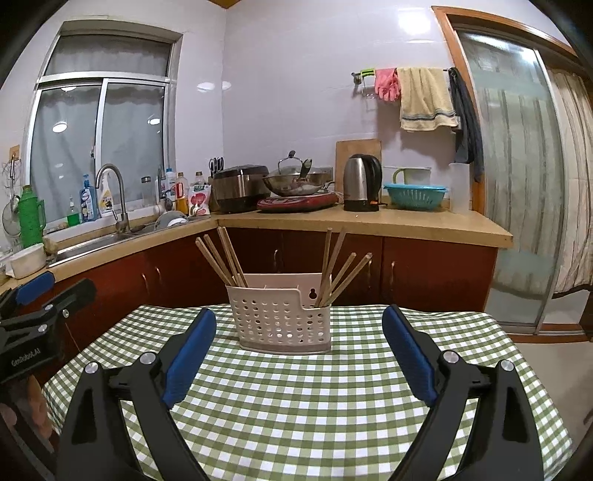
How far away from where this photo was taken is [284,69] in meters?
1.175

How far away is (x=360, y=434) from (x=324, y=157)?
1.295 metres

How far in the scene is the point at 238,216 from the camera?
99.2 cm

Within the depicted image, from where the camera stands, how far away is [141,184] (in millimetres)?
1249

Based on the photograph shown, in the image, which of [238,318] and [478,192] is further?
[478,192]

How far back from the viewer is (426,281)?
61.1 centimetres

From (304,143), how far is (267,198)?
515mm

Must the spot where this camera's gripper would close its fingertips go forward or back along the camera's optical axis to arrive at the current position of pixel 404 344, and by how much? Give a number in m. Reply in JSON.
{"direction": "back", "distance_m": 0.042}

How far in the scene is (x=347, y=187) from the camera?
0.882 meters

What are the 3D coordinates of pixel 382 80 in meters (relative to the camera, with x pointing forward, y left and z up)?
(0.836, -0.415, 0.842)

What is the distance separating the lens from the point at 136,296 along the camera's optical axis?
0.665m

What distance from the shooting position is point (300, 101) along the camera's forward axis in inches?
47.50

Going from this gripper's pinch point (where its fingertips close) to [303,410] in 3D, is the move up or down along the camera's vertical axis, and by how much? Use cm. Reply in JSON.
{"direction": "down", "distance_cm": 20.3}

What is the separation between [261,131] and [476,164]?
1329mm

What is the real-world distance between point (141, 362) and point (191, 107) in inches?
71.12

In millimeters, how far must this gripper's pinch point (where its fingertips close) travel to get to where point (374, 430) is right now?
254

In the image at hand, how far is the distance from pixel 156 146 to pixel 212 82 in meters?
0.711

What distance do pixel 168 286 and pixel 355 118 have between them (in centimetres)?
124.2

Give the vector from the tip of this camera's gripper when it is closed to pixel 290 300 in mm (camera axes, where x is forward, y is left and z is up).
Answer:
(241, 15, -48)

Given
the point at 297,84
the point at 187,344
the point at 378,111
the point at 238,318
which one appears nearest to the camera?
the point at 187,344

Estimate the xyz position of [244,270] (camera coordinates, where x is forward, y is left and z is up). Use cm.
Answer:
(100.4, 24.4, -9.5)

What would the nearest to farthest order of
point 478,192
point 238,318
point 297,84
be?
point 238,318 < point 478,192 < point 297,84

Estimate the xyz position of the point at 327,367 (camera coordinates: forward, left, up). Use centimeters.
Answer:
(36.4, -5.1, -21.1)

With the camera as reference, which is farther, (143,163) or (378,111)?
(143,163)

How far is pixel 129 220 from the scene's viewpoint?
1.046 meters

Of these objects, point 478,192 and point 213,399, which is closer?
point 213,399

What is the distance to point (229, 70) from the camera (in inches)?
54.74
